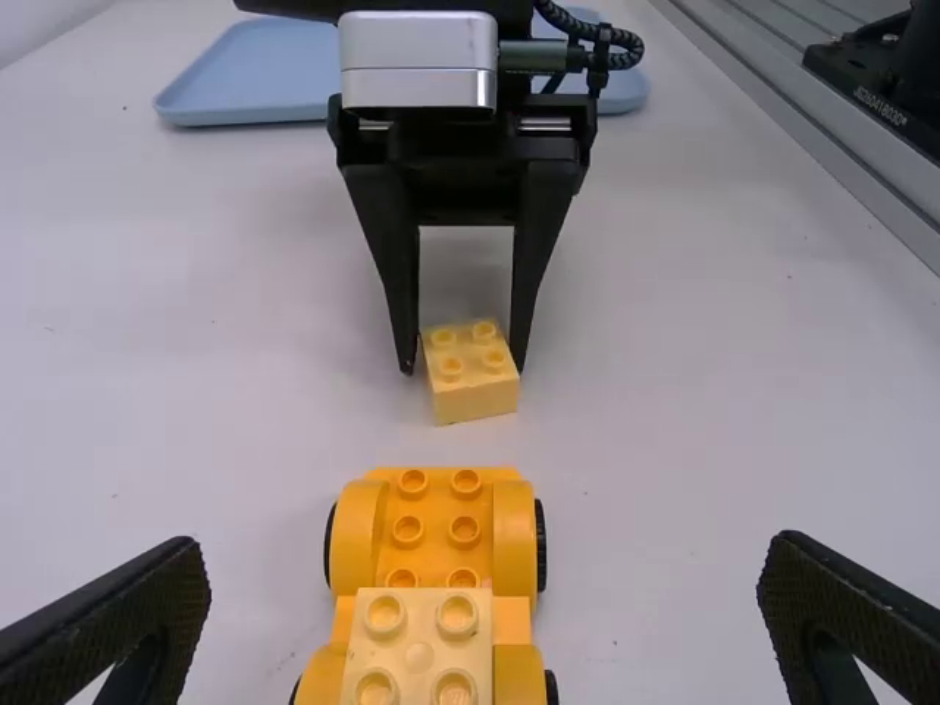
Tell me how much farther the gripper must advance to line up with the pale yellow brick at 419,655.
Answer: 1.2 centimeters.
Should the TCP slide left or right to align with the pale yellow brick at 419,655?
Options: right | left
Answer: left
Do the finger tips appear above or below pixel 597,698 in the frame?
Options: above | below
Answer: above
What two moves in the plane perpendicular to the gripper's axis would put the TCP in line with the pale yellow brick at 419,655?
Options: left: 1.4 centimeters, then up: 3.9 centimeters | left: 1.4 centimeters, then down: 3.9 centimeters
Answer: left: 1.4 centimeters, then down: 3.9 centimeters
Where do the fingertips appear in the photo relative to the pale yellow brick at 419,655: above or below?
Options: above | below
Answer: above
